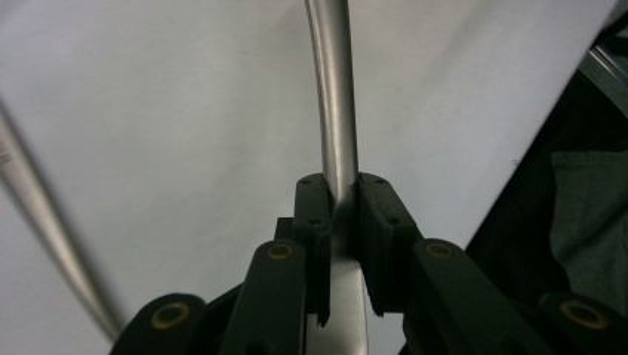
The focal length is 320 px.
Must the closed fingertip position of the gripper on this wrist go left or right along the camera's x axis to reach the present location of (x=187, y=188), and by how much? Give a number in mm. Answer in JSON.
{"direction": "left", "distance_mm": 63}

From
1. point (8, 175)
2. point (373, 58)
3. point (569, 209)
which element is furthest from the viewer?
point (569, 209)

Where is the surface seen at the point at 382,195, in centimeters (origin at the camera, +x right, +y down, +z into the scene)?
(1.8, 0.5, 8.4)

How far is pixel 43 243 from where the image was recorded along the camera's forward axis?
0.122 meters

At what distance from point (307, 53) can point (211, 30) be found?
4.4cm

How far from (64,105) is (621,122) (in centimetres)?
38.7

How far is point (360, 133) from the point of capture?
6.04 inches

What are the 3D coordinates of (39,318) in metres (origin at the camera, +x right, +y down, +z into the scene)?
(-0.104, 0.053, 0.121)

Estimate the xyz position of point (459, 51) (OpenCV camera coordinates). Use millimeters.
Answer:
(77, -67, 168)

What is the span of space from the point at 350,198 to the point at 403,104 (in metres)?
0.090

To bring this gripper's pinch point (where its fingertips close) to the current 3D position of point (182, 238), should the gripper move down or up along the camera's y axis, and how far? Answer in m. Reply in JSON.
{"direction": "down", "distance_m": 0.018}

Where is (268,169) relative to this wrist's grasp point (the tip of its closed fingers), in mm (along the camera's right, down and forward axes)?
(-30, -11, 29)

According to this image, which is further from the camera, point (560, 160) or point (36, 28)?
point (560, 160)

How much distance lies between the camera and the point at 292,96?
14.7 centimetres

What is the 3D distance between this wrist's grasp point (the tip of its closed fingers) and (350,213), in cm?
2.5

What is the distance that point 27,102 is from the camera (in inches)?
4.88

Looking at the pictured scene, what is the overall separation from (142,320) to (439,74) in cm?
16.4

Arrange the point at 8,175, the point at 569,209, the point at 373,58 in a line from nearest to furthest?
1. the point at 8,175
2. the point at 373,58
3. the point at 569,209

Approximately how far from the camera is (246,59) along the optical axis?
0.144 metres

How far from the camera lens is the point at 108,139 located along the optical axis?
129 mm

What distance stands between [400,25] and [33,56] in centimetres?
16.1

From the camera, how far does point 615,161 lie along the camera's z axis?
9.63 inches

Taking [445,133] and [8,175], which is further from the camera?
[445,133]

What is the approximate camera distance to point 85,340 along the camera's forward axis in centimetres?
12.3

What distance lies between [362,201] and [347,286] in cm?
2.3

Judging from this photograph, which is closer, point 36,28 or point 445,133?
point 36,28

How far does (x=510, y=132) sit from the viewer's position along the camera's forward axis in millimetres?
173
